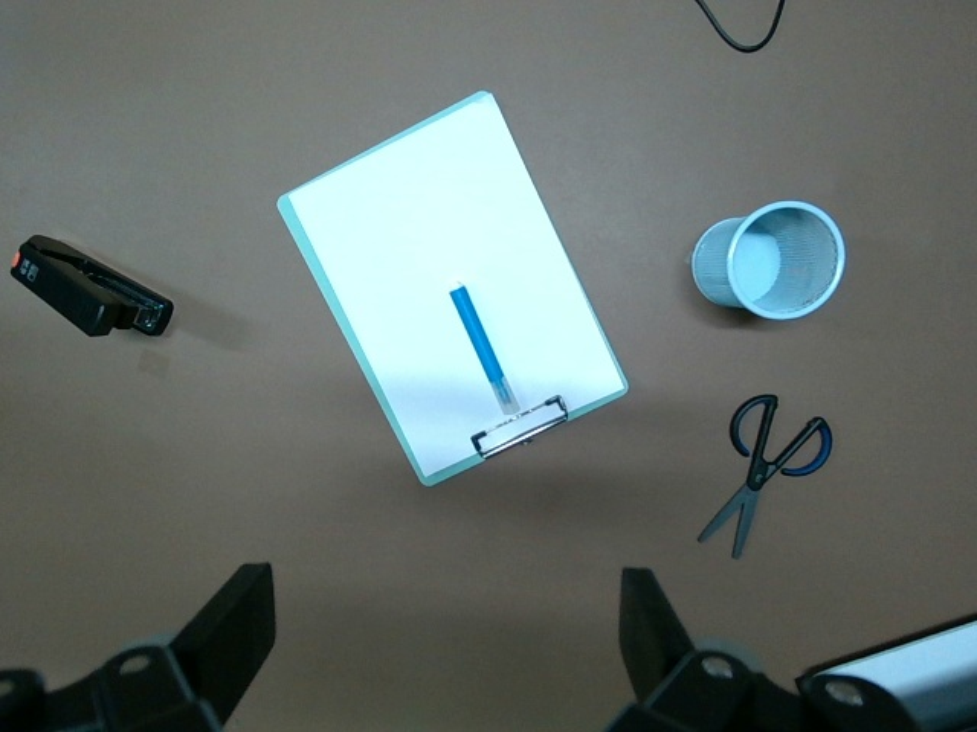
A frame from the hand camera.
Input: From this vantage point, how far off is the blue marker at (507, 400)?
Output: The camera is 0.56 m from the blue marker.
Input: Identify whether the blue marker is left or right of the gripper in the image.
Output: Should be right.
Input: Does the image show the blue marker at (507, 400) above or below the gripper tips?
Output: In the image, the blue marker at (507, 400) is above the gripper tips.
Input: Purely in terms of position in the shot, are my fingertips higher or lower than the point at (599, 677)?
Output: In the shot, the fingertips appear higher than the point at (599, 677).
